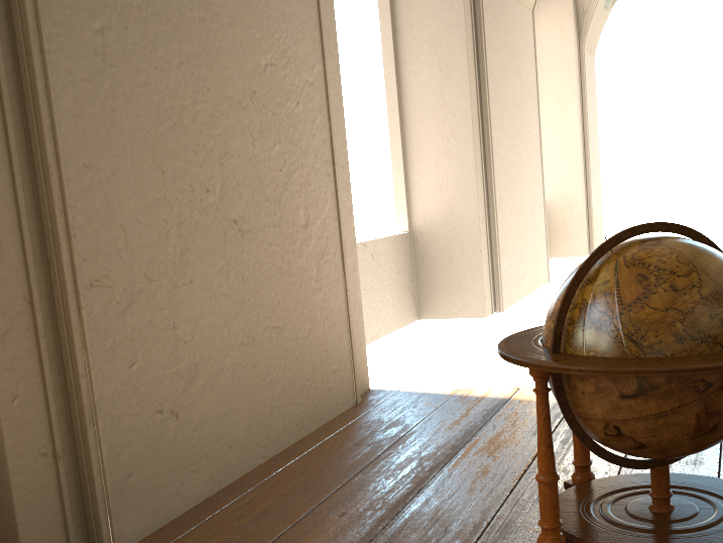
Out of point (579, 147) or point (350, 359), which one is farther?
point (579, 147)

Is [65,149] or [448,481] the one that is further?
[448,481]

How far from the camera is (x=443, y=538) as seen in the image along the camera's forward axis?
165 inches

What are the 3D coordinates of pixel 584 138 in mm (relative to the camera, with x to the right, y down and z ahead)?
(4593, -2723, 18527)

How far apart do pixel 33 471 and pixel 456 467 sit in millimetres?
2394

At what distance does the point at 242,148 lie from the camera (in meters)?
5.75

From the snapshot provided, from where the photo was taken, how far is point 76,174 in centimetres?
432

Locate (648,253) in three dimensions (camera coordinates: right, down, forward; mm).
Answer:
(1096, -67, 3391)

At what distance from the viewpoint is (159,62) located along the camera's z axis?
5.00 m

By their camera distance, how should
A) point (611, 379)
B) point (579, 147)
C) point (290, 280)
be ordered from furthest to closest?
point (579, 147) > point (290, 280) > point (611, 379)

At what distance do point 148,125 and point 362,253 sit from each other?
17.2ft

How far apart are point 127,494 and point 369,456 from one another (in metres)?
1.69

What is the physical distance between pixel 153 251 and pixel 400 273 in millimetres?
6390

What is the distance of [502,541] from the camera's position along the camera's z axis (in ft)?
13.4

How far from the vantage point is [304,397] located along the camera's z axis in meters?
6.33

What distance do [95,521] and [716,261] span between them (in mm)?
3070

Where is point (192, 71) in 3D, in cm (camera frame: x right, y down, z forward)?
(-97, -115, 528)

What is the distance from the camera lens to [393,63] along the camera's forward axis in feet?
36.7

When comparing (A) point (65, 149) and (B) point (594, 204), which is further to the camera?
(B) point (594, 204)

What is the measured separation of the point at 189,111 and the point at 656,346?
10.2 ft

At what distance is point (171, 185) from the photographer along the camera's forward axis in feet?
16.5

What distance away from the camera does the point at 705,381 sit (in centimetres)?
318

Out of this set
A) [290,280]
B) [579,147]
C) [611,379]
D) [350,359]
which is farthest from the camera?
[579,147]
